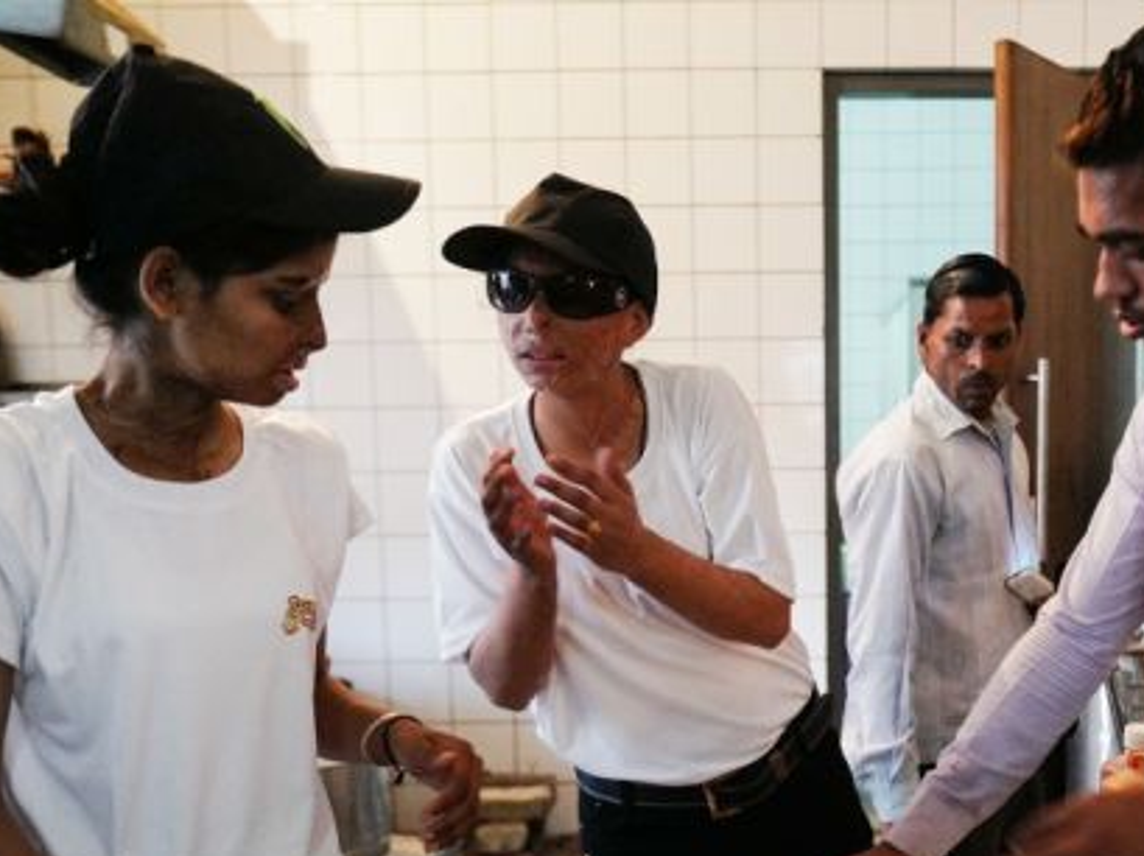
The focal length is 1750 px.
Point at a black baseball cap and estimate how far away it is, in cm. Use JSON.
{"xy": [208, 160], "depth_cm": 142.3}
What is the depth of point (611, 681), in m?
2.193
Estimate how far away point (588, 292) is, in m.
2.073
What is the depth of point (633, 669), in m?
2.180
